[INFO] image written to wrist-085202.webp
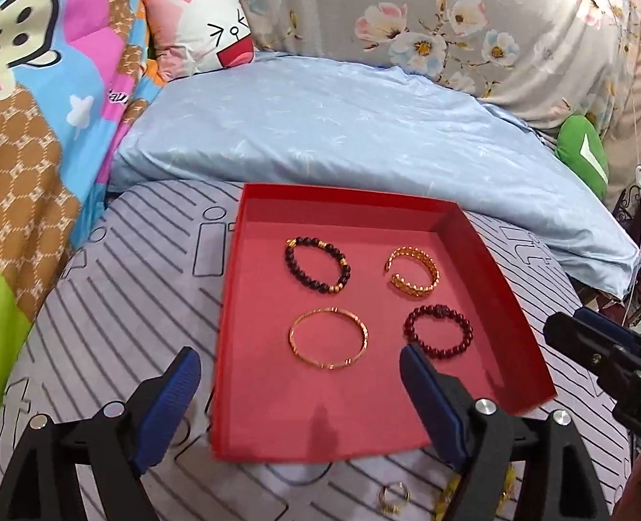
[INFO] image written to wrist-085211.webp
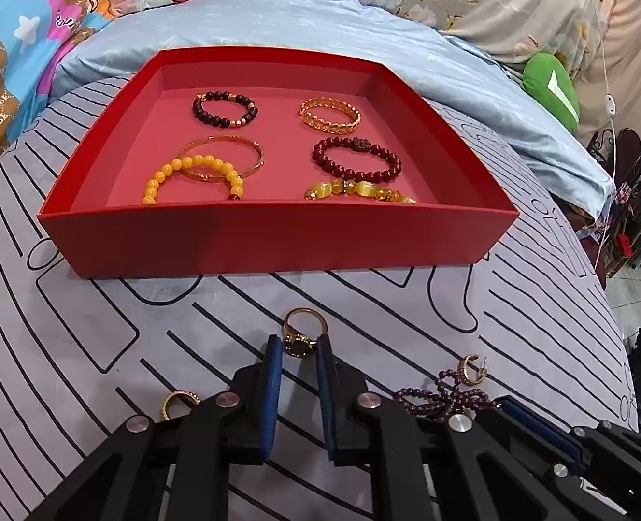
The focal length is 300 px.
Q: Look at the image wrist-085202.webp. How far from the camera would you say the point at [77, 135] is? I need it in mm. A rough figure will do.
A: 244 millimetres
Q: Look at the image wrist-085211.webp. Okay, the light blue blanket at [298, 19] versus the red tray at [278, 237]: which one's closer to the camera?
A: the red tray
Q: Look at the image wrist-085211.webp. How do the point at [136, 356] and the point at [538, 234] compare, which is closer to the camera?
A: the point at [136, 356]
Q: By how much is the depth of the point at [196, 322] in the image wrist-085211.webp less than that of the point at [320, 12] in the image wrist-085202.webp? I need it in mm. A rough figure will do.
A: 627 millimetres
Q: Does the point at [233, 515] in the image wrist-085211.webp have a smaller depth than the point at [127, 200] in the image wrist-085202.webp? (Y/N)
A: Y
